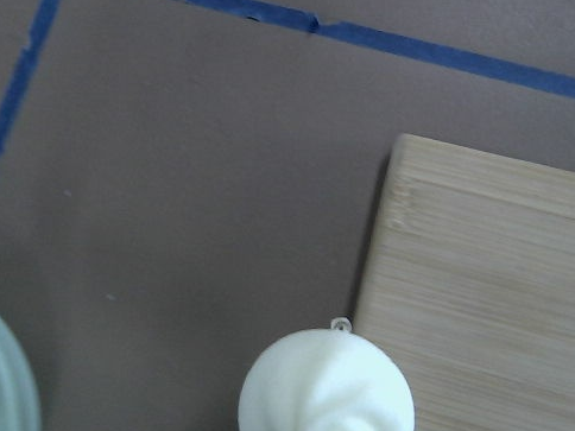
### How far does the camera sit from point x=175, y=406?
9.3 in

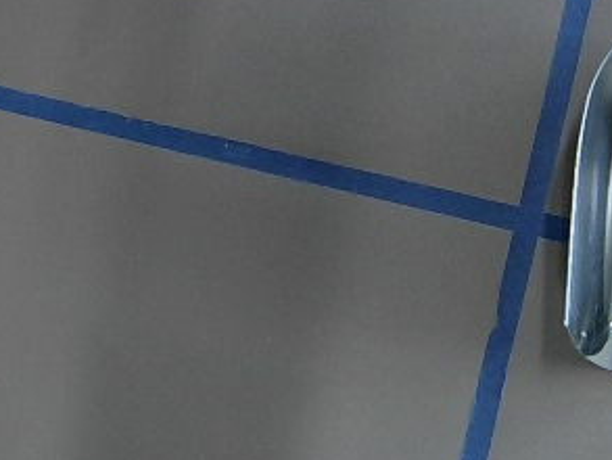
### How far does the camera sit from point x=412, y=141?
15.7 in

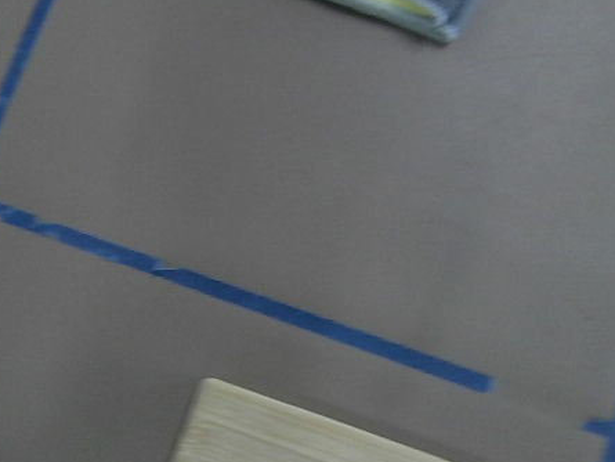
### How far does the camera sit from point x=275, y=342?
14.1 in

